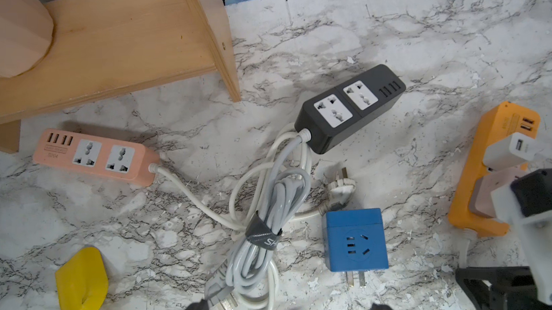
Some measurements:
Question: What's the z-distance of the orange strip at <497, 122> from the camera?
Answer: About 279 mm.

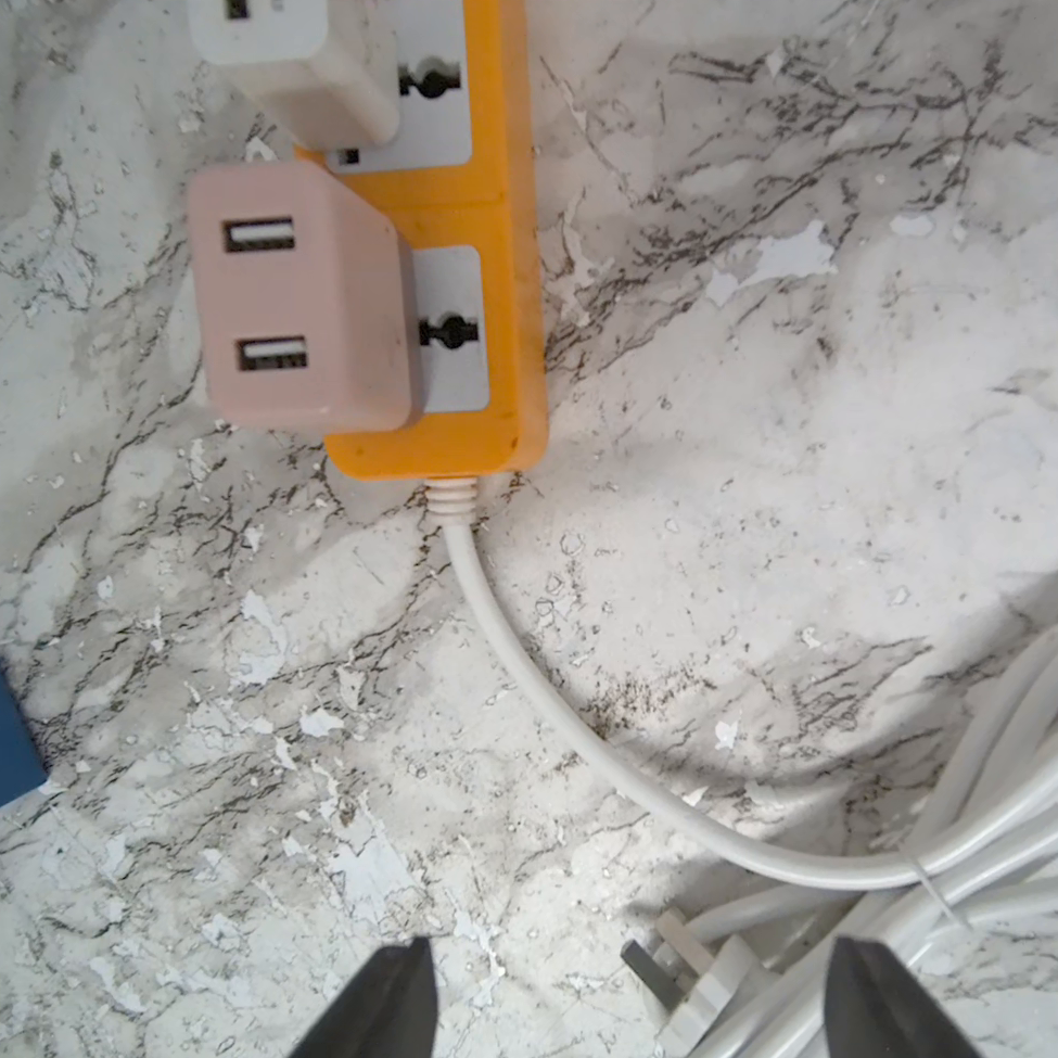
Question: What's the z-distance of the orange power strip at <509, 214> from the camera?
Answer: About 163 mm.

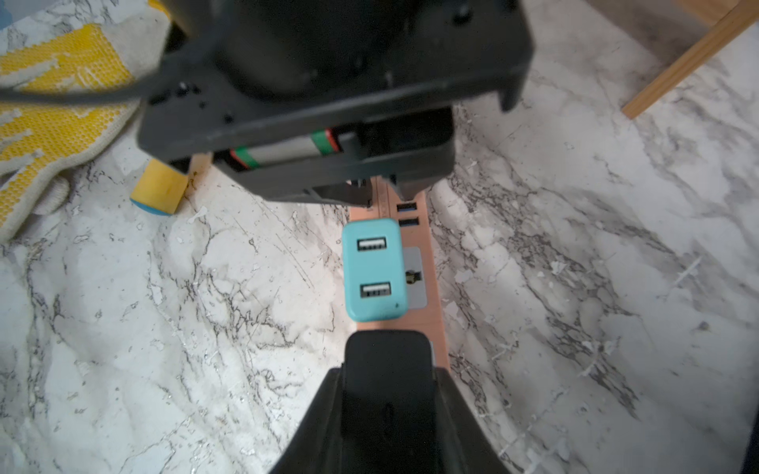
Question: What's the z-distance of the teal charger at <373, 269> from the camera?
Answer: About 108 mm.

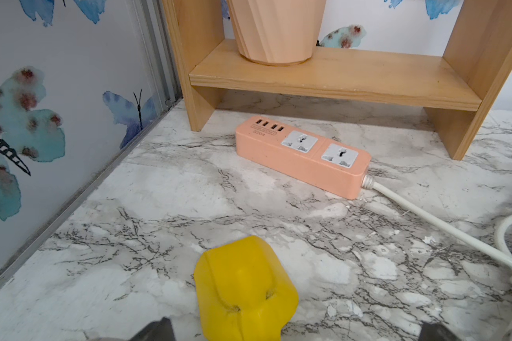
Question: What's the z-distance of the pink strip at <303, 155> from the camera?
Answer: About 283 mm.

